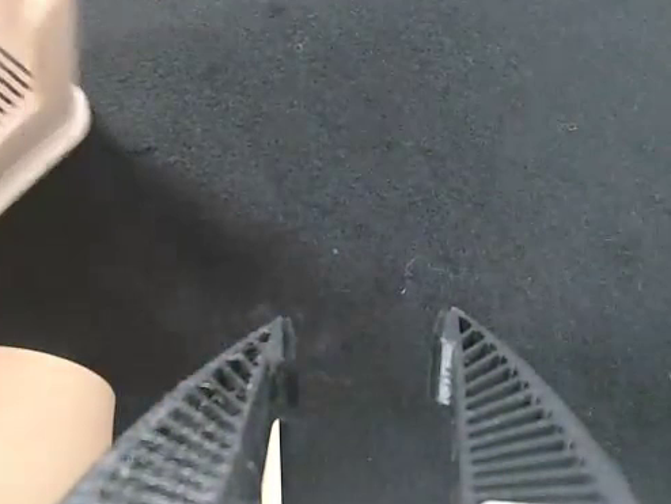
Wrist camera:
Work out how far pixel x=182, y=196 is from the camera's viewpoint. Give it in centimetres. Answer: It's 23.5 cm away.
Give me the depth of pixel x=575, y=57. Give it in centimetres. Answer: Somewhere near 26.5 cm.
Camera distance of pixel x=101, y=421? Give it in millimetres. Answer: It's 194 mm away.
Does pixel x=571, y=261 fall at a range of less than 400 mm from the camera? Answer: yep
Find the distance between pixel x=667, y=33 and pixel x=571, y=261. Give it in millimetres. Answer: Around 127 mm.
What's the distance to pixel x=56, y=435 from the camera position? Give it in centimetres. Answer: I'd estimate 19.0 cm.
